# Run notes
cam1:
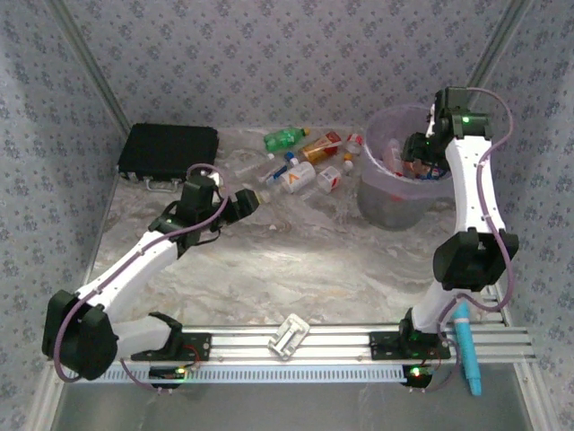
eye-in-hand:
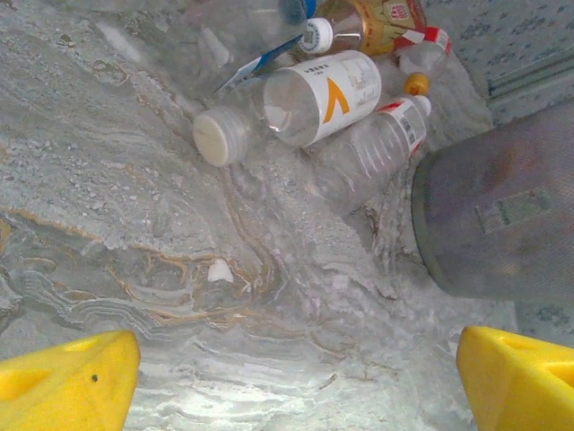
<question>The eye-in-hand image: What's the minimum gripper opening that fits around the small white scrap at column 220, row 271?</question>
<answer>~18 mm</answer>
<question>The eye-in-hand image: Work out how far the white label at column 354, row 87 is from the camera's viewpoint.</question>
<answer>~300 mm</answer>
